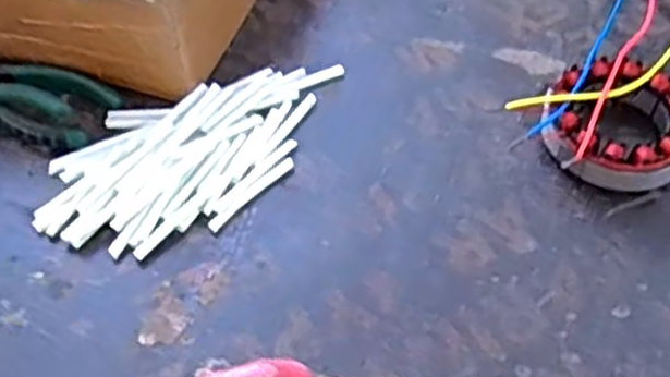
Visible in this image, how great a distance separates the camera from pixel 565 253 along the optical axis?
443 mm

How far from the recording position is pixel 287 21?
1.857 feet

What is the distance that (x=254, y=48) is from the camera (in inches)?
21.43

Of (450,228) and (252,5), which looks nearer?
(450,228)

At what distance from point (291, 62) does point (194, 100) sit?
7.4cm

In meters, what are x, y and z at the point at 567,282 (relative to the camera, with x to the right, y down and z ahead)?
(0.123, 0.049, 0.432)

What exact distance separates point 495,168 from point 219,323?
0.182 metres

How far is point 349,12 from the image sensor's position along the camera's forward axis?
571mm

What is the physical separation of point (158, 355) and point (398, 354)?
0.118m

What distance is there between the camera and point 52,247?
1.499ft

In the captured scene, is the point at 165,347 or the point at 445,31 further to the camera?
the point at 445,31

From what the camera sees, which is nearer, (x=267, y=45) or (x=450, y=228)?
(x=450, y=228)

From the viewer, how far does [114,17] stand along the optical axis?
469 mm

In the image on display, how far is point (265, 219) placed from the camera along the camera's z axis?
1.520 ft

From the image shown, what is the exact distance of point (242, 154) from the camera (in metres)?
0.483

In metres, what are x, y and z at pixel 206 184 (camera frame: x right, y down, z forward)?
(-0.072, -0.003, 0.469)

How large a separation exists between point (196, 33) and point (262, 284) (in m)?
0.160

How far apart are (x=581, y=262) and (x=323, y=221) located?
143 mm

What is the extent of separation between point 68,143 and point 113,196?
6.1 centimetres

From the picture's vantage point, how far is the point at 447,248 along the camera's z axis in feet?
1.467

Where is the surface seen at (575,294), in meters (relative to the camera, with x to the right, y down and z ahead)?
(0.127, 0.055, 0.428)
